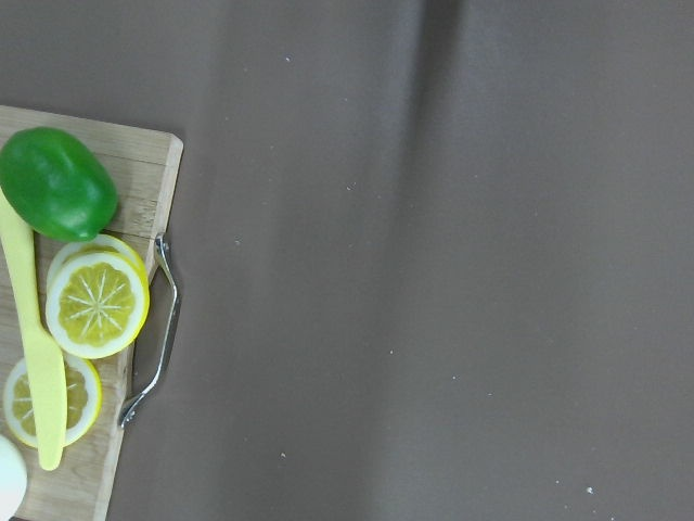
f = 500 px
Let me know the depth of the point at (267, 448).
29.9 centimeters

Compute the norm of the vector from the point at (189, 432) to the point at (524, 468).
19.8 centimeters

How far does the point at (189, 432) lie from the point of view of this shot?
30.2 centimeters

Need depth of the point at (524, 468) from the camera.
28.9 centimeters

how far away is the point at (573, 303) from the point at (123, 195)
27.4 centimeters

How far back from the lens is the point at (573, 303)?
29.5 centimeters

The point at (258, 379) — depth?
30.2 centimeters

